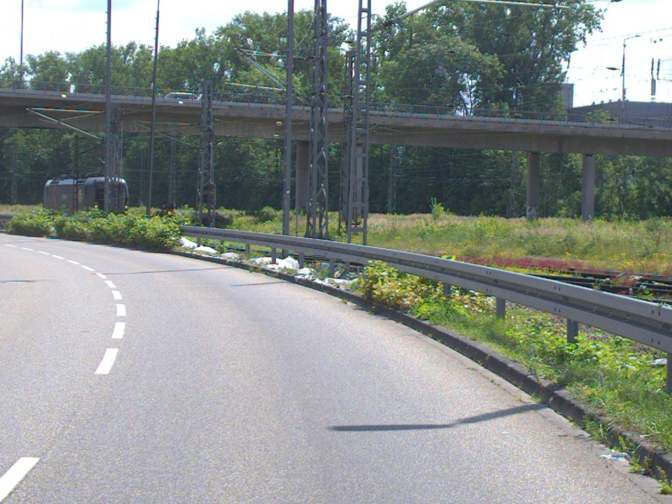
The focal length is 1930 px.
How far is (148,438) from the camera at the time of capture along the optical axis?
12665mm

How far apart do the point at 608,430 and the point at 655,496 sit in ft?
7.98

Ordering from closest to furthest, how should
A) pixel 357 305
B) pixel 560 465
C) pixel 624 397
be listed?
pixel 560 465 → pixel 624 397 → pixel 357 305

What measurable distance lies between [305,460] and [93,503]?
6.05ft

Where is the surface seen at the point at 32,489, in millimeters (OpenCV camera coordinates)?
(-1648, 1278, 10510)

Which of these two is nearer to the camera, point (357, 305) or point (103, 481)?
point (103, 481)

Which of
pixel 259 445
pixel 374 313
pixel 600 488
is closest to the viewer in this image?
pixel 600 488

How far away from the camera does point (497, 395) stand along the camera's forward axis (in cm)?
1542

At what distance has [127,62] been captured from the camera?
7635cm

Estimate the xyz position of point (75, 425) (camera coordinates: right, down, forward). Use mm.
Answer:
(-1823, 1205, 13546)

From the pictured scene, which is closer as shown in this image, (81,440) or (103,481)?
(103,481)

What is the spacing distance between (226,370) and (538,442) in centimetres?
564

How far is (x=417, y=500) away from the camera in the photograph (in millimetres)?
9978

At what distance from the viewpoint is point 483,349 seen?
64.0 ft

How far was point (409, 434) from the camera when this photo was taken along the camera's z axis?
42.8ft

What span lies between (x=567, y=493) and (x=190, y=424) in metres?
3.95

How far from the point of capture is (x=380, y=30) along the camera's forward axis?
40.0 m

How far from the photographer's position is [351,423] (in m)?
13.5

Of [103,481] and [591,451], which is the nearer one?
[103,481]

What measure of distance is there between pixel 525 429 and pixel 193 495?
3.52m

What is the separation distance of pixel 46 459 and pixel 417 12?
2936cm

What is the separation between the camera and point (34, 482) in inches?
424

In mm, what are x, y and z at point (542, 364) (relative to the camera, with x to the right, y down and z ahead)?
(1792, 975, 16778)
